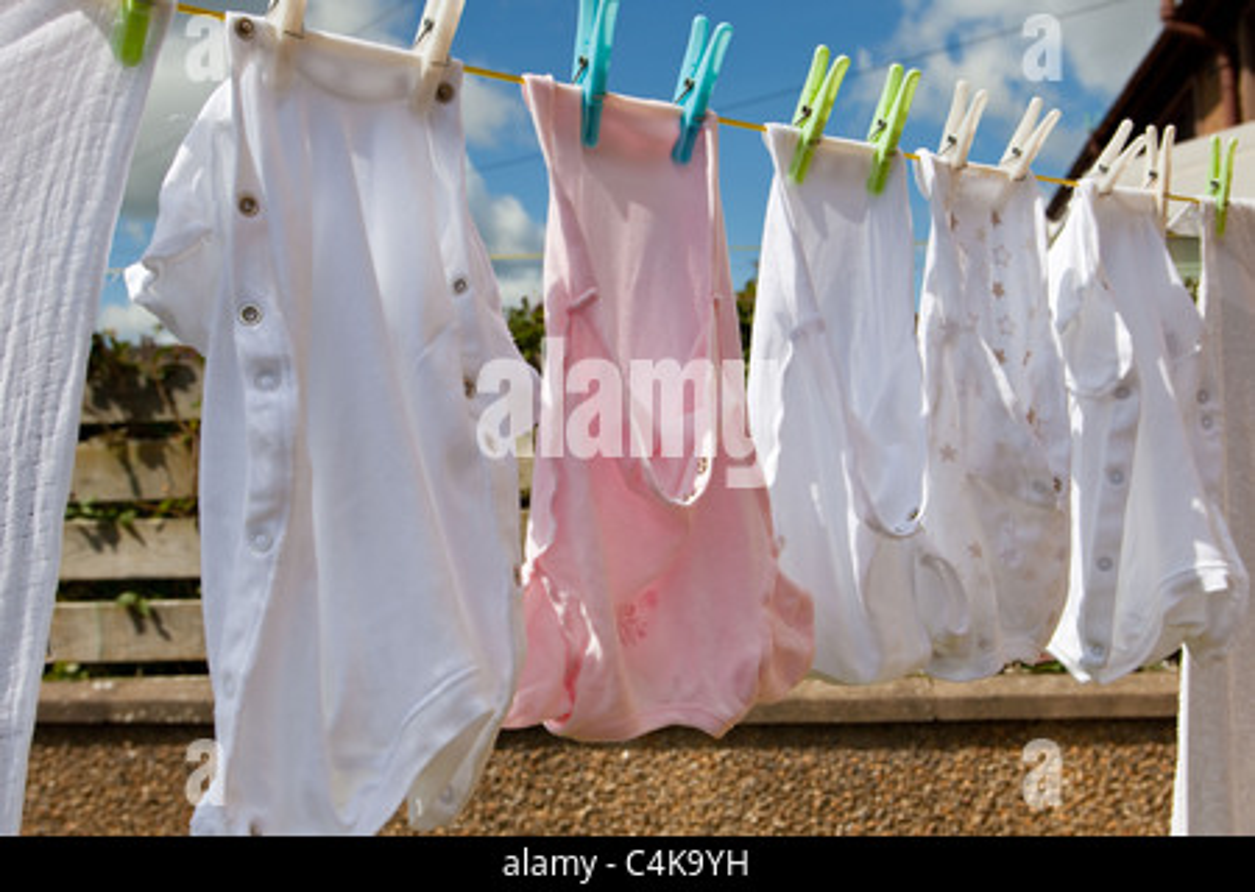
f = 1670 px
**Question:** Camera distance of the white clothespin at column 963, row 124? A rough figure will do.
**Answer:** 114 cm

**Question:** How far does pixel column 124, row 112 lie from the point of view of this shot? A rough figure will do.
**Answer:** 89 cm

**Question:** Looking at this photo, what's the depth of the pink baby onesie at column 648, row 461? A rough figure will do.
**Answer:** 100 cm

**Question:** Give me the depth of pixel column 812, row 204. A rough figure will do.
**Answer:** 111 cm

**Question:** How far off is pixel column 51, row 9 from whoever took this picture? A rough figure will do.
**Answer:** 91 cm

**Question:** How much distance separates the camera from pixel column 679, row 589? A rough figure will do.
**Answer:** 103 cm

